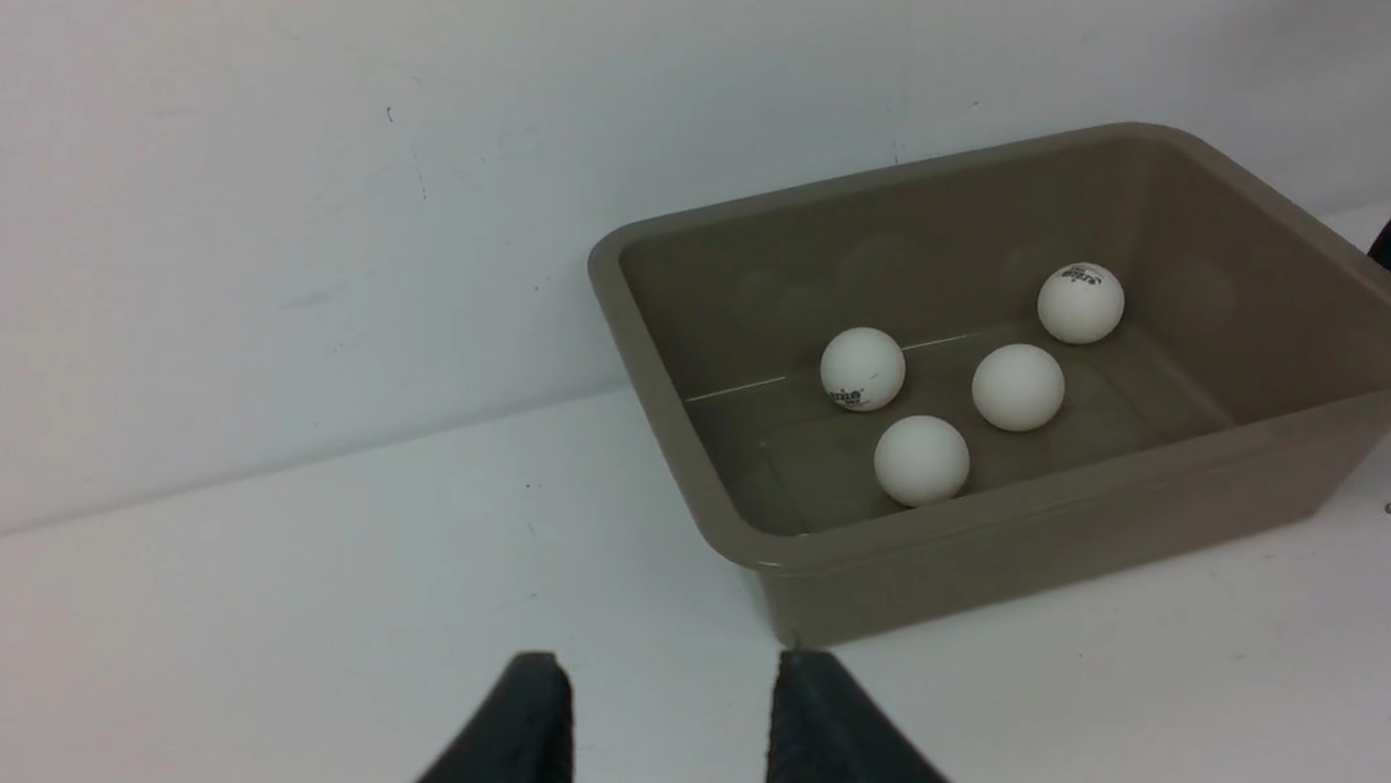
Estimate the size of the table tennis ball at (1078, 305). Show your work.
True span ~ 3.9 cm
Edges: (1051, 333), (1111, 274)
Span in the image = sqrt((1111 - 1051)**2 + (333 - 274)**2) = 84 px
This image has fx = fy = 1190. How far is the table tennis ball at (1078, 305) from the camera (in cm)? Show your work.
Depth = focal length * true span / span in the image = 1190 * 3.9 / 84 = 55.2 cm
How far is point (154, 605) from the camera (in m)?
0.509
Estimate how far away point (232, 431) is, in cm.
55.4
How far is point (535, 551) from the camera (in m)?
0.520
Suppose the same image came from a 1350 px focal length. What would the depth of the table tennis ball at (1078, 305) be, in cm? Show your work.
Depth = focal length * true span / span in the image = 1350 * 3.9 / 84 = 62.7 cm
